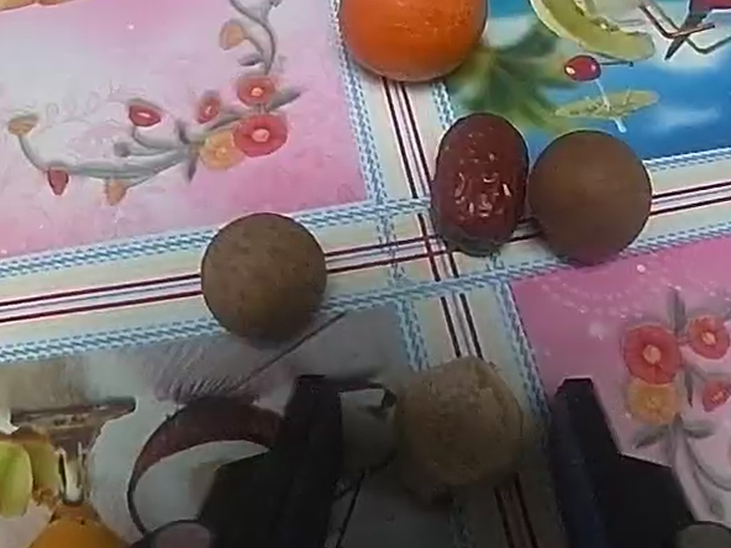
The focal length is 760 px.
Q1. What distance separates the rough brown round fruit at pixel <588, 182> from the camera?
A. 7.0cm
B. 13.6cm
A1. B. 13.6cm

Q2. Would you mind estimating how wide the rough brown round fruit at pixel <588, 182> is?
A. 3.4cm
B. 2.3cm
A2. B. 2.3cm

